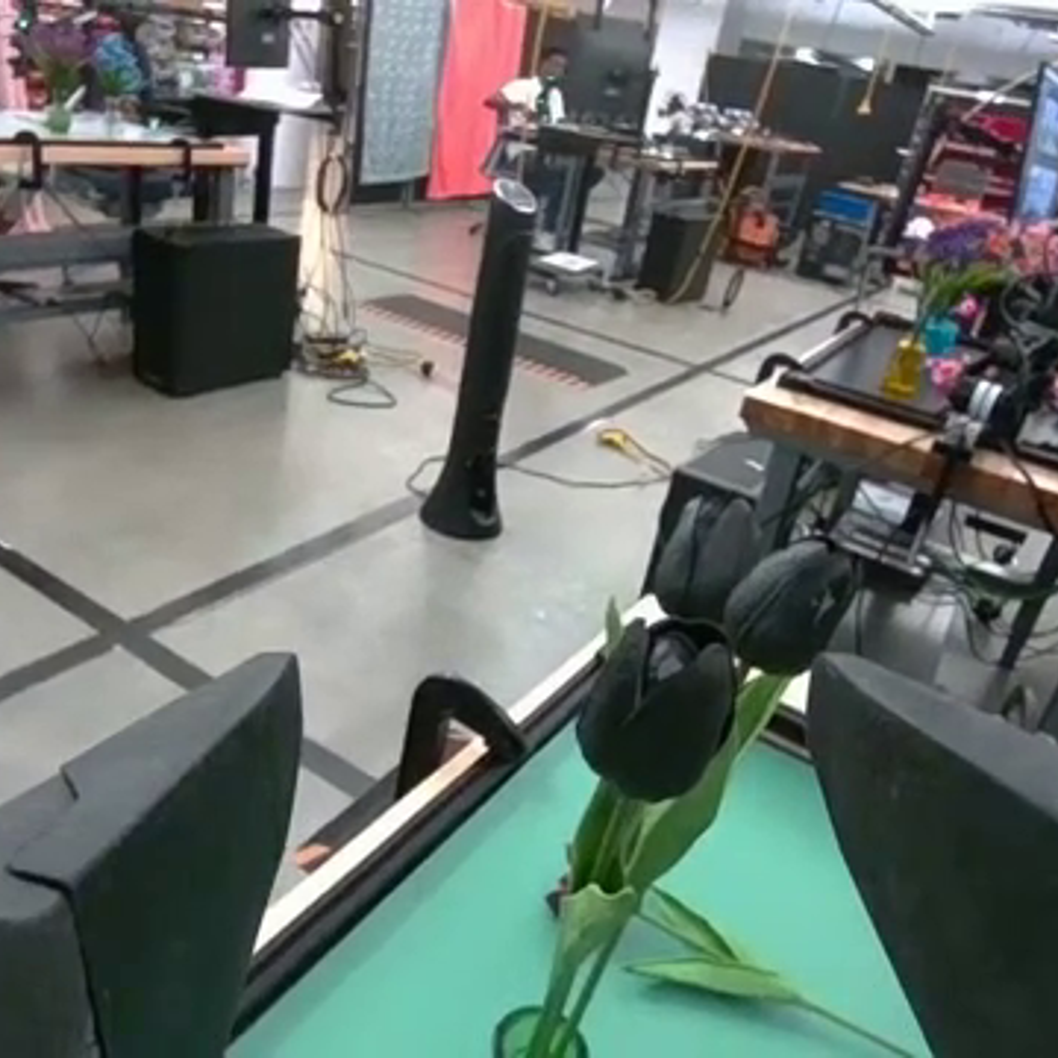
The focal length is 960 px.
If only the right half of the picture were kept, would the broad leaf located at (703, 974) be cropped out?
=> no
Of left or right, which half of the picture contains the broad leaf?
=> right
